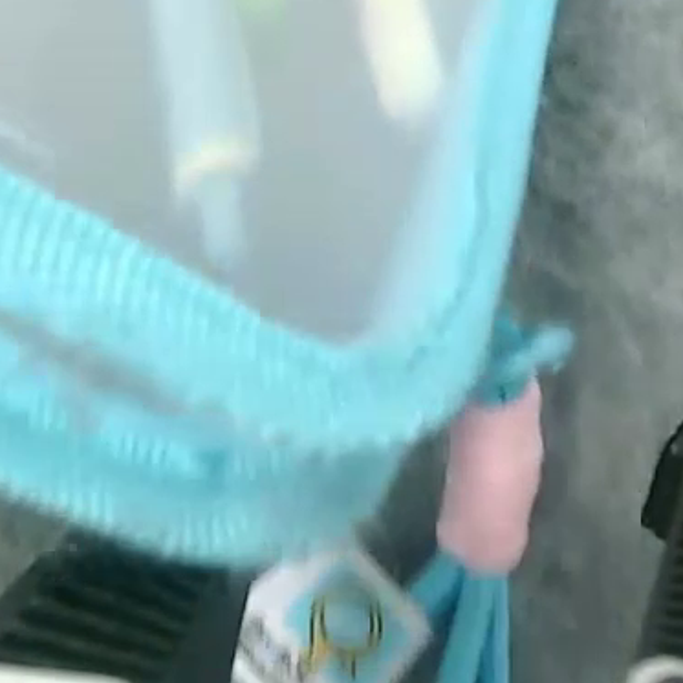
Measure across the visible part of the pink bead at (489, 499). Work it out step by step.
True size ≈ 3.1 cm
Opposite edges: (480, 569), (502, 406)
Size in pixels = √((502 - 480)² + (569 - 406)²) = 164 px
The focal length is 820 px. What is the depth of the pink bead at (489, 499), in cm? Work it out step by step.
Depth = focal length · true size / size in pixels = 820 · 3.1 / 164 = 15.5 cm
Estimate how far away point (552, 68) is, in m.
0.182
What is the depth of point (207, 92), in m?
0.198
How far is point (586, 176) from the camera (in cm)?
18.0
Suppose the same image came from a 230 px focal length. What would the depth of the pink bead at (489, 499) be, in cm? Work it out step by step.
Depth = focal length · true size / size in pixels = 230 · 3.1 / 164 = 4.3 cm
